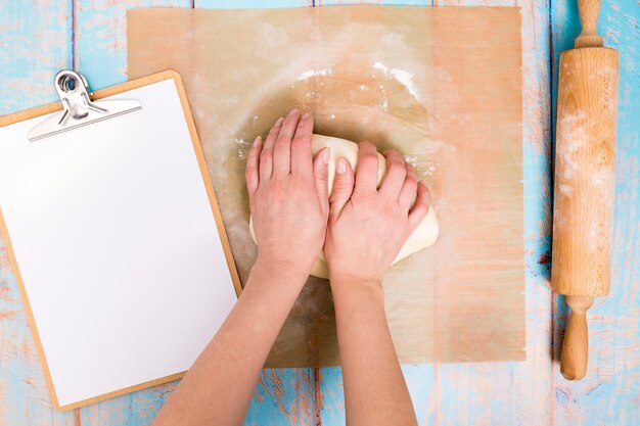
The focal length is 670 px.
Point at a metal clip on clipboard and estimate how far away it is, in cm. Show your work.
Position in the image: (78, 107)
Edges: (27, 134), (139, 102)
Apparent size = √((139 − 27)² + (134 − 102)²) = 116 px
True size ≈ 12.6 cm
Depth = focal length × true size ÷ apparent size = 670 × 12.6 ÷ 116 = 72.8 cm
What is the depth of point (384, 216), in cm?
70.7
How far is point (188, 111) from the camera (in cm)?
72.8
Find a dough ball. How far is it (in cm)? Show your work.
Position in the image: (352, 155)
Edges: (311, 147), (419, 249)
Apparent size = √((419 − 311)² + (249 − 147)²) = 149 px
True size ≈ 16.1 cm
Depth = focal length × true size ÷ apparent size = 670 × 16.1 ÷ 149 = 72.4 cm
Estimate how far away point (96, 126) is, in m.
0.726
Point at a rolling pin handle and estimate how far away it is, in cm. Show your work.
Position in the image: (576, 339)
Edges: (572, 379), (580, 296)
Apparent size = √((580 − 572)² + (379 − 296)²) = 83 px
True size ≈ 8.9 cm
Depth = focal length × true size ÷ apparent size = 670 × 8.9 ÷ 83 = 71.8 cm
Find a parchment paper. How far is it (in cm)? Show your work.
Position in the image: (385, 107)
Edges: (140, 9), (523, 300)
Apparent size = √((523 − 140)² + (300 − 9)²) = 481 px
True size ≈ 53.2 cm
Depth = focal length × true size ÷ apparent size = 670 × 53.2 ÷ 481 = 74.1 cm
